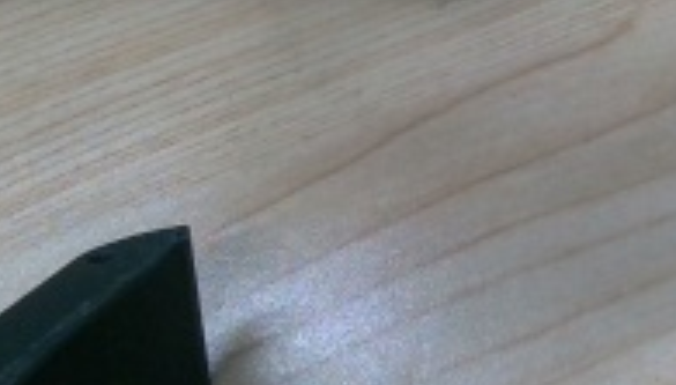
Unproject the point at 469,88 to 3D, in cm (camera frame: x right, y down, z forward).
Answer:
(2.3, -1.8, 12.6)

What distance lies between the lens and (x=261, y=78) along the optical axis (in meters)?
0.134

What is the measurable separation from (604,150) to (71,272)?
0.078 meters

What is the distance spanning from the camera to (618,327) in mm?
101

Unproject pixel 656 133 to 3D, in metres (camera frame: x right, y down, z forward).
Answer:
(0.052, -0.010, 0.116)

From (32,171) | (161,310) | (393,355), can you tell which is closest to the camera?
(161,310)

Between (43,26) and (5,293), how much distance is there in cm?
5.3

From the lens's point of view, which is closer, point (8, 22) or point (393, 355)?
point (393, 355)

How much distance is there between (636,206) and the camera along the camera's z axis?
110 millimetres

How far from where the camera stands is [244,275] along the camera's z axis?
0.116 meters

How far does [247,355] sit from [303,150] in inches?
1.36

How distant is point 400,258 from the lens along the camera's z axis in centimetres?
11.3

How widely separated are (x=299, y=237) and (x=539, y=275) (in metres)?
0.037

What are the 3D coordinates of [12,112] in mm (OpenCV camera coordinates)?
(-54, -13, 139)

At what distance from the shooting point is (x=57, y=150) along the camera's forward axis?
133 mm

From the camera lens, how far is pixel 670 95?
0.391 feet

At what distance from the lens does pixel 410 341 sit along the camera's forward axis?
0.106 meters

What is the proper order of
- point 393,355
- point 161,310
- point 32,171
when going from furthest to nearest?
point 32,171, point 393,355, point 161,310

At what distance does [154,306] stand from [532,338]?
0.166 ft

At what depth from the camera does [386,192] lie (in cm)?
11.9

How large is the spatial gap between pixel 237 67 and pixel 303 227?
0.113 feet

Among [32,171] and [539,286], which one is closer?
[539,286]

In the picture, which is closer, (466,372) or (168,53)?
(466,372)
